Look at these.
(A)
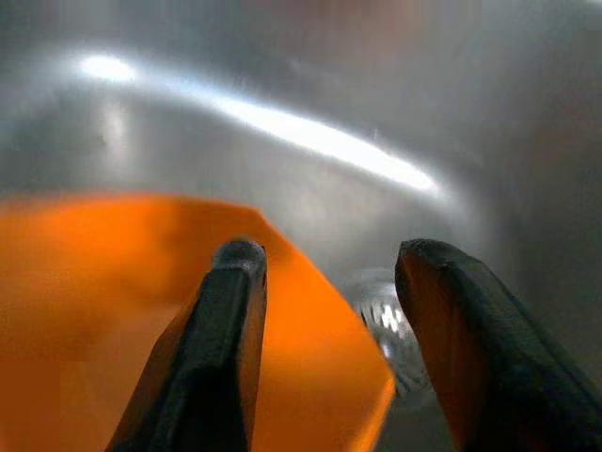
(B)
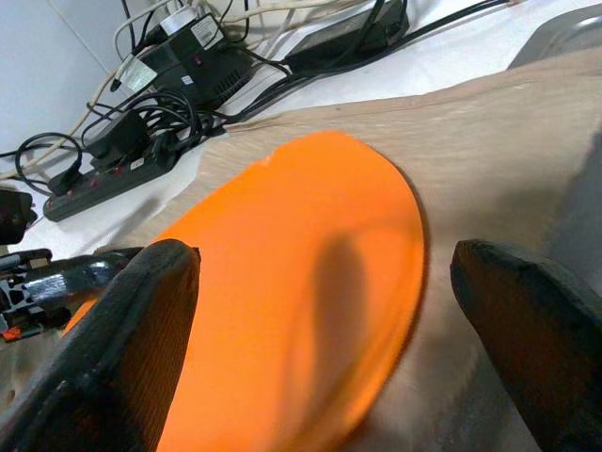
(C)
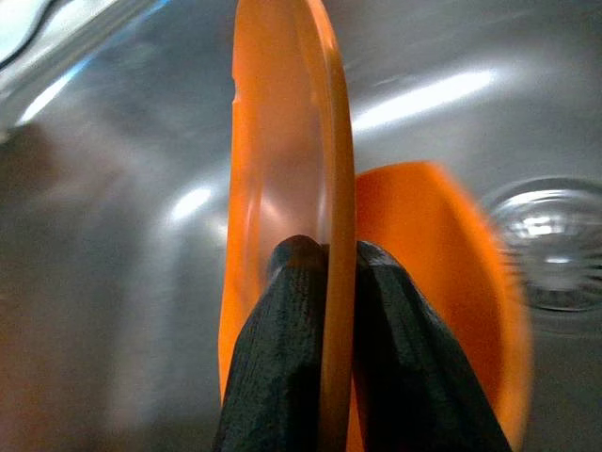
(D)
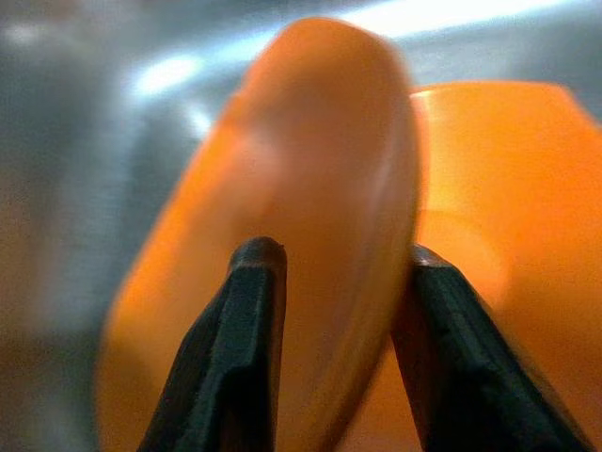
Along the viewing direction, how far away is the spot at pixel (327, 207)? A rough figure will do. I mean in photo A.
The distance between the lens and the spot at pixel (327, 207) is 30 cm.

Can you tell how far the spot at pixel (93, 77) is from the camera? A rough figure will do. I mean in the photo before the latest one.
From the lens, the spot at pixel (93, 77) is about 28 cm away.

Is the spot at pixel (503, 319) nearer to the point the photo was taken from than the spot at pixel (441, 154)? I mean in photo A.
yes

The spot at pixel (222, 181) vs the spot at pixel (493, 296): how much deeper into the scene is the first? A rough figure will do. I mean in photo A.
Relative to the camera, the spot at pixel (222, 181) is deeper than the spot at pixel (493, 296) by 22 cm.

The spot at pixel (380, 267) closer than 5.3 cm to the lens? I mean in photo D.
no

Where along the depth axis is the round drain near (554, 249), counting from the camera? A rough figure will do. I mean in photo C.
The image puts the round drain near (554, 249) at a depth of 25 cm.

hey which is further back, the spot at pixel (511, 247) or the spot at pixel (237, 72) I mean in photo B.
Between the spot at pixel (511, 247) and the spot at pixel (237, 72), the one lying at greater depth is the spot at pixel (237, 72).

